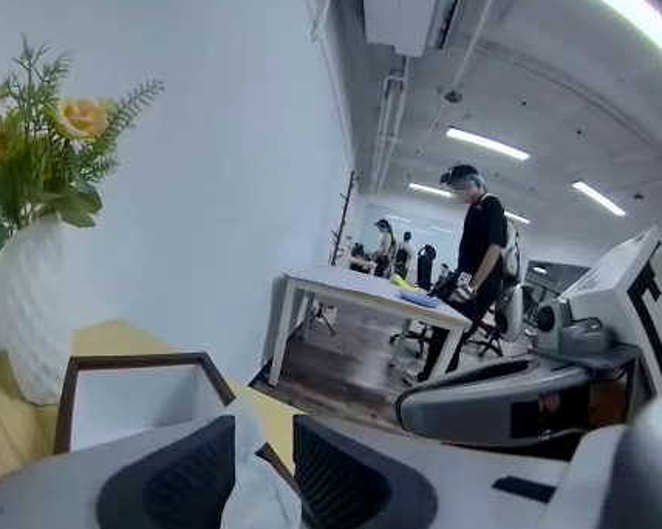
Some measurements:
### The point at (294, 330) from the point at (430, 156), distance?
[A] 423.2 cm
[B] 621.5 cm
[C] 288.2 cm
A

### How far is the point at (73, 353) away from the point at (122, 198)?
[A] 27.3 cm
[B] 59.9 cm
[C] 12.4 cm
A

### Tell me how far into the scene the point at (294, 330) sits, measured from the camera.
[A] 202.1 cm
[B] 734.8 cm
[C] 385.4 cm
A

### Tell me the distance from the viewpoint to the point at (110, 273).
[A] 58.4 cm
[B] 29.3 cm
[C] 116.2 cm
[D] 231.4 cm
B

### From where this photo was taken, how far away is the point at (73, 353)?
[A] 32.6 cm
[B] 18.0 cm
B

### Let me know the depth of the point at (155, 290).
[A] 40.9 cm
[B] 84.4 cm
[C] 9.6 cm
[D] 19.8 cm
A

### Which of the point at (146, 220) and the point at (430, 156) is the camera farther from?
[A] the point at (146, 220)
[B] the point at (430, 156)
B

